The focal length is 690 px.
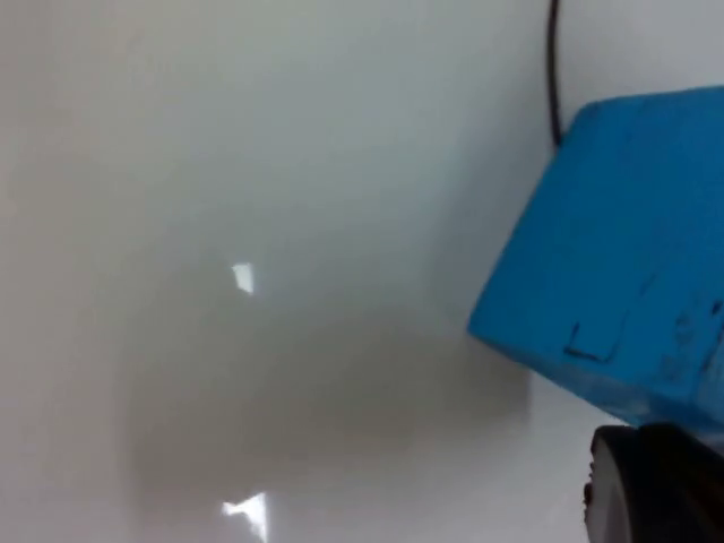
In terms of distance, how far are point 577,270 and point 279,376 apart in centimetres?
5.7

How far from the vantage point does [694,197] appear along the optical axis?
11.1cm

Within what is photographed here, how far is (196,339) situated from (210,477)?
0.025 meters

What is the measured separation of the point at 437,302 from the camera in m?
0.139

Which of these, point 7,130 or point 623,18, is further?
point 623,18

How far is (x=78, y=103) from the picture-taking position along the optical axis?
106 mm

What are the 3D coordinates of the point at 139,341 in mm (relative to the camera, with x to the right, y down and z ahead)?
(-37, 9, 114)

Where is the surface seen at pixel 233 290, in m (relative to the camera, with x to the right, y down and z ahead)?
(-0.023, 0.001, 0.120)

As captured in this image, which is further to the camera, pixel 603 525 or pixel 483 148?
pixel 483 148

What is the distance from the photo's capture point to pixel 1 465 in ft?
0.349

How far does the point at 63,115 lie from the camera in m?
0.105

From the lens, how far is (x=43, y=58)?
10.3 cm

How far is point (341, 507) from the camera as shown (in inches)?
5.28

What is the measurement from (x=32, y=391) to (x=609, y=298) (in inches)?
3.66

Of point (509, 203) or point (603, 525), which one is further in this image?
point (509, 203)

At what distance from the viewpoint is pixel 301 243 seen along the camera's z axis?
4.90 inches

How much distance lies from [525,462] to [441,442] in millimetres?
23
